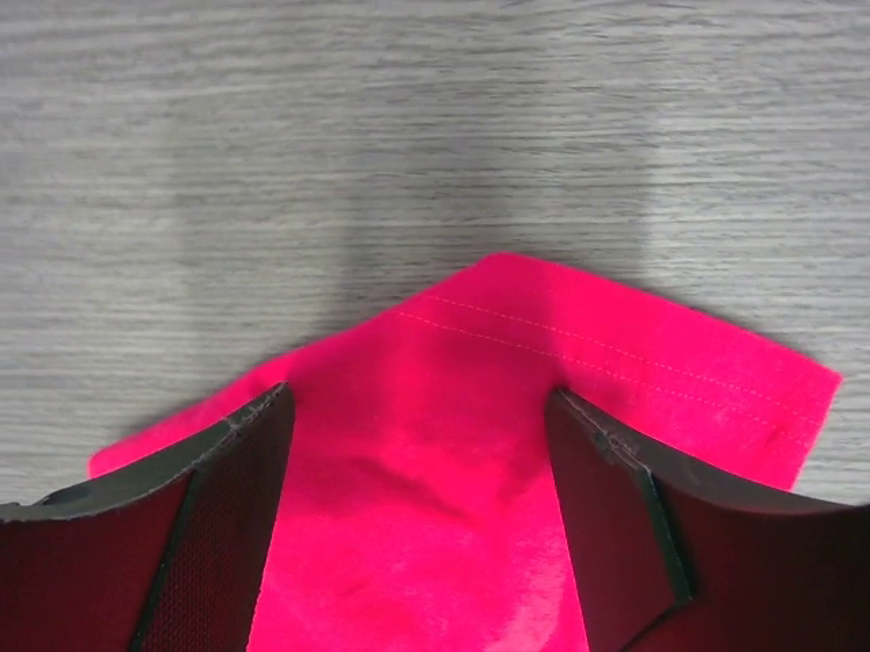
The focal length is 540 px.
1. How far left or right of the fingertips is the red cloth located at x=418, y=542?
0.1 inches left.
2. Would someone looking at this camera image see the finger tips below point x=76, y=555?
No.
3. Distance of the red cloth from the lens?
About 6.5 inches.
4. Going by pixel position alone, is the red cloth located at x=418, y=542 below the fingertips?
Yes.
